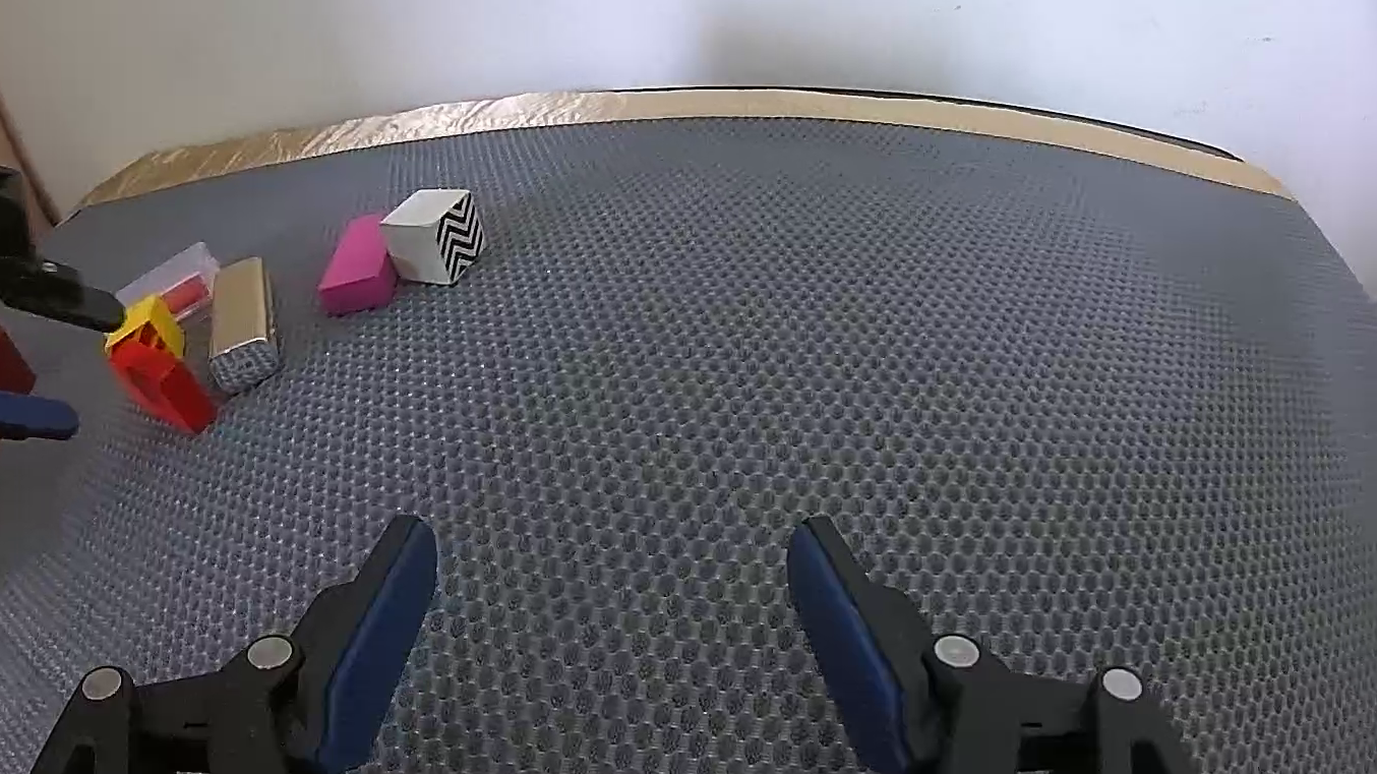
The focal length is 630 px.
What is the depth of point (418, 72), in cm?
46.0
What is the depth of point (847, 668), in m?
0.084
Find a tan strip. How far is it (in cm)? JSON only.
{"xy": [159, 170], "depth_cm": 57.6}
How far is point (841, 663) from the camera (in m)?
0.087
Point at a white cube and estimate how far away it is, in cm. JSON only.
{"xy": [430, 234], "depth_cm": 27.8}
